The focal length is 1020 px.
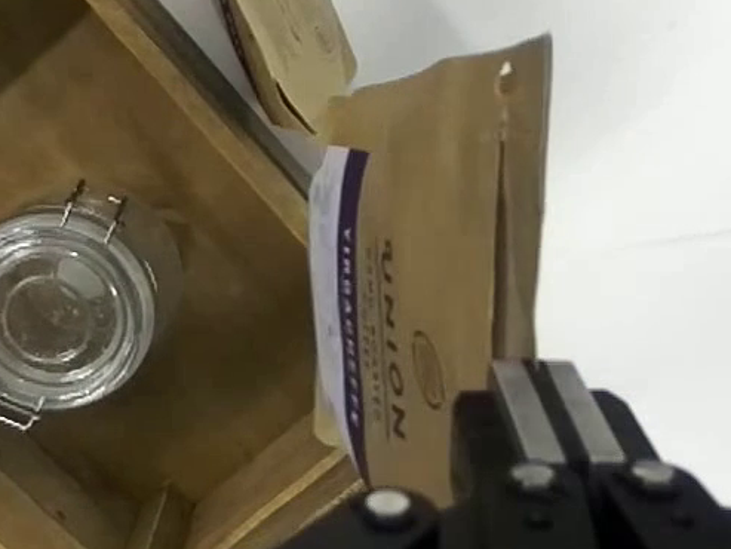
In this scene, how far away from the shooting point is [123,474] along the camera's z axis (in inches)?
23.79

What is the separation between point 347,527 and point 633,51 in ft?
1.643

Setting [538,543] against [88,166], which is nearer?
[538,543]

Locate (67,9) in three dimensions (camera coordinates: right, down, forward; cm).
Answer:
(-15.9, -14.1, 54.1)

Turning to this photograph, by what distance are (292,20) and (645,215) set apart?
25.1 cm

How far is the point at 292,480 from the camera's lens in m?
0.528

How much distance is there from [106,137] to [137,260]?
4.07 inches

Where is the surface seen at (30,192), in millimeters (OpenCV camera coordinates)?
(-187, -46, 562)

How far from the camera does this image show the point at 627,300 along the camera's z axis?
1.977ft

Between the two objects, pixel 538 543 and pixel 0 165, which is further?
pixel 0 165

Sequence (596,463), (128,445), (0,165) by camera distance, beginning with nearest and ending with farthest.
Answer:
(596,463) → (0,165) → (128,445)

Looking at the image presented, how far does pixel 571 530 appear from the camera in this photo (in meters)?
0.113

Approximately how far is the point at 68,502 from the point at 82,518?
0.012 meters

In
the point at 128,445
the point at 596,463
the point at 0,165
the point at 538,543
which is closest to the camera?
the point at 538,543

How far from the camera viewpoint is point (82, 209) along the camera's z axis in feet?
1.581

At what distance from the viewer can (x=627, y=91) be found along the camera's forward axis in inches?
22.64

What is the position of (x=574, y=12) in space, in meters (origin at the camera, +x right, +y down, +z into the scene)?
(0.114, -0.143, 0.564)

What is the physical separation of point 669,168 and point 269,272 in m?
0.236

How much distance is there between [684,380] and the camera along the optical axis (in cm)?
61.5

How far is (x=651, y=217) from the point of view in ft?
1.943

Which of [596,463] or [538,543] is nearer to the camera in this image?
[538,543]

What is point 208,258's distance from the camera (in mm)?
578

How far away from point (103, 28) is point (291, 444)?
0.252 metres
